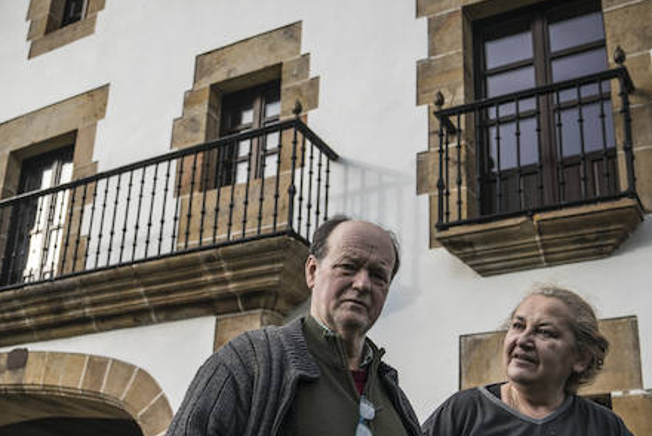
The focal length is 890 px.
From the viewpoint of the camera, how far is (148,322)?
5966 mm

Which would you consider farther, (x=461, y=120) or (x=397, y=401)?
(x=461, y=120)

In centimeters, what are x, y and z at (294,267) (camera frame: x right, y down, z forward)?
(-20, 31, 546)

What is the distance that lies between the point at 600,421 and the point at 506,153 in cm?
352

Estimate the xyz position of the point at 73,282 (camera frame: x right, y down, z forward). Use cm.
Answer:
(-177, 45, 609)

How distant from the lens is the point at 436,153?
217 inches

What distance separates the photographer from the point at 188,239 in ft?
19.7

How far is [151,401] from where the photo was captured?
18.7 ft

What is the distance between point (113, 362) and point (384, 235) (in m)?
4.39

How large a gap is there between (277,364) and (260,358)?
39 mm

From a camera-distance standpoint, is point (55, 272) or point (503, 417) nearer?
point (503, 417)

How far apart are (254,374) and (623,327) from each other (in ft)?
10.6

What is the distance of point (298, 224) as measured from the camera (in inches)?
225

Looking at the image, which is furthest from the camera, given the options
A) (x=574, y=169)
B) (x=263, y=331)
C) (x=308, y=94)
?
(x=308, y=94)

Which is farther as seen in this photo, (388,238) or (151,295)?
(151,295)

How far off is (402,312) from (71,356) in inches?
99.8

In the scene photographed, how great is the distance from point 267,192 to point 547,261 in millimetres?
2062

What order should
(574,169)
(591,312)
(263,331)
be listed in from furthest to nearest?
(574,169) > (591,312) > (263,331)

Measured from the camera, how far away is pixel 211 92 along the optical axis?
6.84 metres

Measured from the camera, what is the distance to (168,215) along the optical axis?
648cm

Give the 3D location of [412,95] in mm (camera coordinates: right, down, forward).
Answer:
(538, -769, 5839)

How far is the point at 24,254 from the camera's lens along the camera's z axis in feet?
24.8

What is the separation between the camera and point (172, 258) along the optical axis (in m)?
5.66
